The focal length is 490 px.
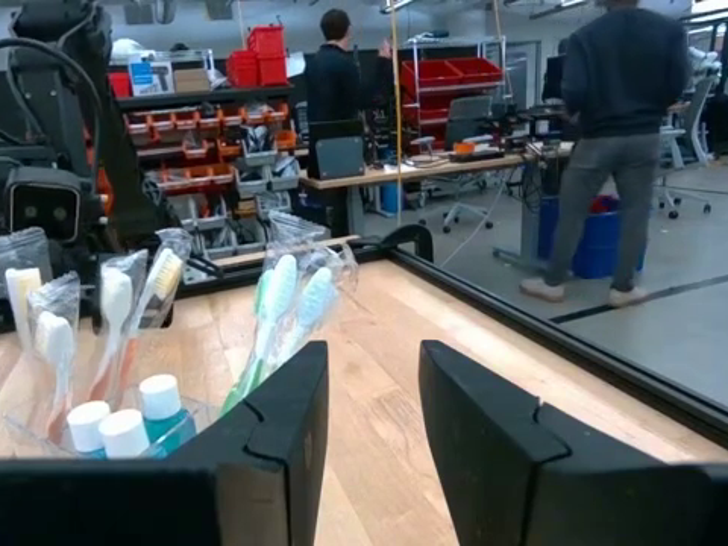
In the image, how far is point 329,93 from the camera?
226.5 cm

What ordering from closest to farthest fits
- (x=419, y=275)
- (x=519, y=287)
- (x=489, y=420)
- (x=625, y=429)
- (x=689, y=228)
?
(x=489, y=420), (x=625, y=429), (x=419, y=275), (x=519, y=287), (x=689, y=228)

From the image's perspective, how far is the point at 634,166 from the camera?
228.7 centimetres

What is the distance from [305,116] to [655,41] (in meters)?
1.501

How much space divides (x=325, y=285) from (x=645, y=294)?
2.788m

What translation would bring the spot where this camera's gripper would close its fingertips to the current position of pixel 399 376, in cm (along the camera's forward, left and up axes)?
(35.3, -3.0, -7.8)

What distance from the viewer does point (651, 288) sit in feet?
8.868

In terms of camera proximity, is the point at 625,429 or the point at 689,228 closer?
the point at 625,429

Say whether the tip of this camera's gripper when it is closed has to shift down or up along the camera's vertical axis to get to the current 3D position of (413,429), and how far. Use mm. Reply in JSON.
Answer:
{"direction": "down", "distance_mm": 104}

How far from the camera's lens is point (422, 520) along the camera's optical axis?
302 millimetres

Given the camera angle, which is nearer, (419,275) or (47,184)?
(47,184)

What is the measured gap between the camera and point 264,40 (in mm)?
2061

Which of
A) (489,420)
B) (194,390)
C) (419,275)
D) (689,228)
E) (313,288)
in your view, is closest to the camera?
(489,420)

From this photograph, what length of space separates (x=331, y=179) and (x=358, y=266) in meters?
1.546

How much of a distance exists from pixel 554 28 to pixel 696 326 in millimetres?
3673

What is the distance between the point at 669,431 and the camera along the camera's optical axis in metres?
0.369

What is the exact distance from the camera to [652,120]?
2.208 meters

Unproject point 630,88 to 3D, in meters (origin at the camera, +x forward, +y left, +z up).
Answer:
(2.156, -1.121, 0.781)

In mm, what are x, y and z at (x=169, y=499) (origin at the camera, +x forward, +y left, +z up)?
(34, 14, -16)

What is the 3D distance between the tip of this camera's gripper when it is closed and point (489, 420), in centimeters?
4.1

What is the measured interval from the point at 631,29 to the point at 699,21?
3.195 m

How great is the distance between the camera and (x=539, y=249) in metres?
3.123

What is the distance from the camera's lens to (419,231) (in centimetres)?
83.0

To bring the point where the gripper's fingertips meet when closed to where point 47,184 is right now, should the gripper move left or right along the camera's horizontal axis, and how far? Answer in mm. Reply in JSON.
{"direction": "left", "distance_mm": 223}

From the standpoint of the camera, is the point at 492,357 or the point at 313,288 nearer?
the point at 313,288

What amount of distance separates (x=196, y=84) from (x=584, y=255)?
2.225 meters

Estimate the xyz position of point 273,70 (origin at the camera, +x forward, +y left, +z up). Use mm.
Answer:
(2107, 396, 881)
